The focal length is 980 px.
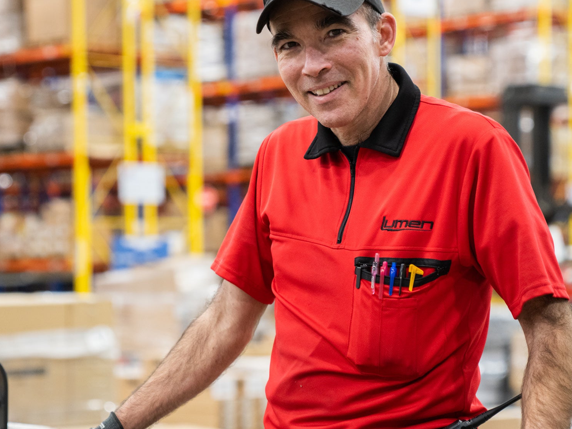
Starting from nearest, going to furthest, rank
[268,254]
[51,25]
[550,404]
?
[550,404]
[268,254]
[51,25]

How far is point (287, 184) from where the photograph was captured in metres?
1.84

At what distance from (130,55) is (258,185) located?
7.37 meters

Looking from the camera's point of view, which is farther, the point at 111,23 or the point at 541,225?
the point at 111,23

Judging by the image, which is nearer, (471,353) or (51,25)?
(471,353)

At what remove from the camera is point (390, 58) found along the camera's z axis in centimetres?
1034

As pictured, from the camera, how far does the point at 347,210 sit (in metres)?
1.70

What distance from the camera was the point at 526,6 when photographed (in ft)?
34.2

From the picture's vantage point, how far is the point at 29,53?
8.77m

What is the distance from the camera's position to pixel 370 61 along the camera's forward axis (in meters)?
1.71

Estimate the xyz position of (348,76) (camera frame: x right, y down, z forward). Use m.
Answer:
(0.11, -0.24, 1.70)

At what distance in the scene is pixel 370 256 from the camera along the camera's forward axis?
64.9 inches

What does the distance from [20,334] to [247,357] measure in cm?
121

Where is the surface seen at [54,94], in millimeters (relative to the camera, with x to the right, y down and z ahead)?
(-2170, -1129, 9116)

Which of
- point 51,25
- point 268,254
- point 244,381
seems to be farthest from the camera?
point 51,25

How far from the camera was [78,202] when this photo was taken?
8.71 meters

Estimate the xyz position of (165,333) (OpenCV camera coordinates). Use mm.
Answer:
(-744, 731, 6033)

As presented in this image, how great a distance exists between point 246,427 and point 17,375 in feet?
3.11

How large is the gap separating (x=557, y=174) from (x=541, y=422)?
1018 centimetres

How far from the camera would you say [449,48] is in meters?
11.2

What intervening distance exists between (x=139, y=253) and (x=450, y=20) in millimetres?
4454

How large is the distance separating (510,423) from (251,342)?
7.67 feet

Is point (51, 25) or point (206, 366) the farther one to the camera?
point (51, 25)
